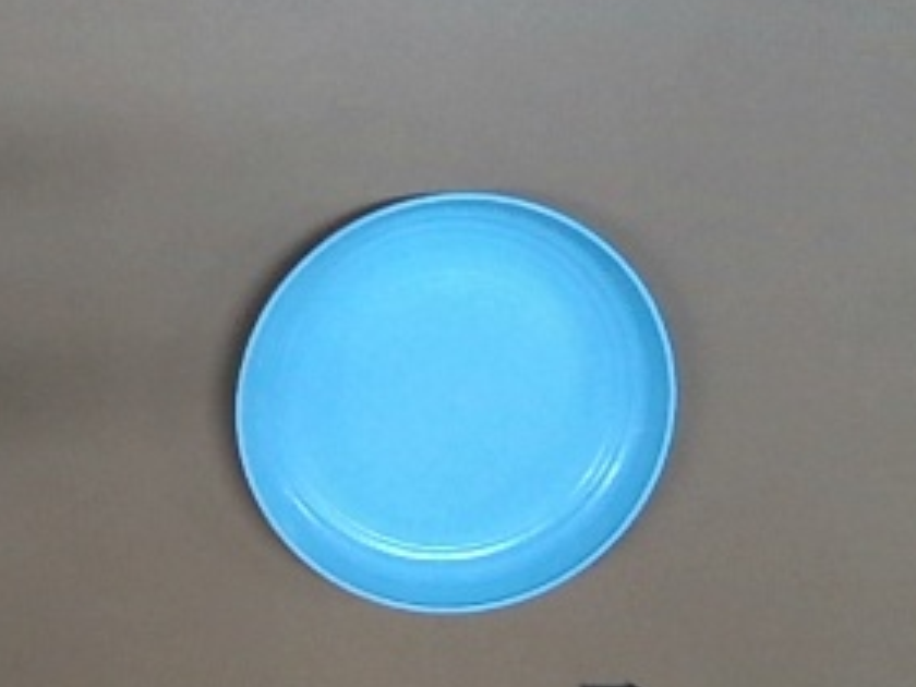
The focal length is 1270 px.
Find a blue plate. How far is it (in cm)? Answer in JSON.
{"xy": [456, 404], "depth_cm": 58.4}
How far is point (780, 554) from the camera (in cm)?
61.1
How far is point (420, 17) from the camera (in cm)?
55.2
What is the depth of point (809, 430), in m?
0.599
